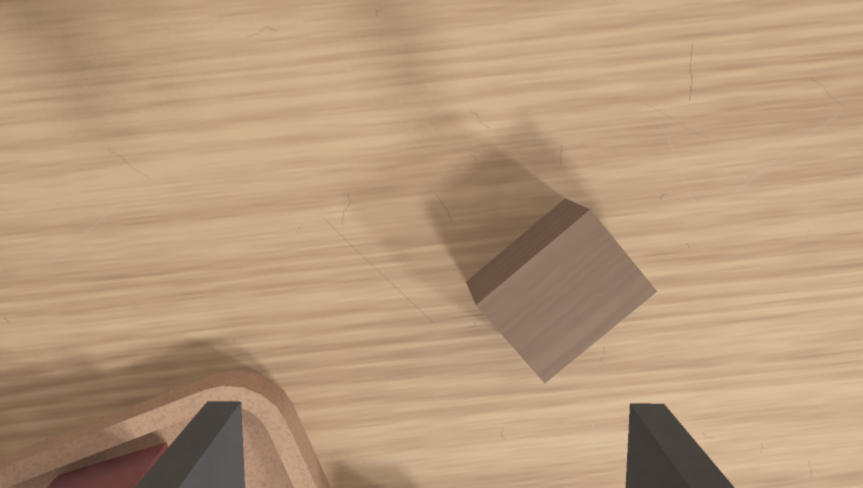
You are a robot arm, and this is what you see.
| fingertips to the block at <559, 288> along approach axis | 55 mm |
| the block at <559, 288> offset from gripper (L/R) | right: 36 mm |
| end effector line-up move for point <616, 141> | right: 59 mm, then up: 64 mm |
| hand lateral shift for point <336, 370> | left: 33 mm |
| wrist-cam gripper alignment to point <837, 181> | right: 134 mm, then up: 51 mm |
| vertical aim offset for the block at <559, 288>, gripper frame | up: 23 mm |
| point <616, 141> offset from fingertips along pointing direction | 86 mm |
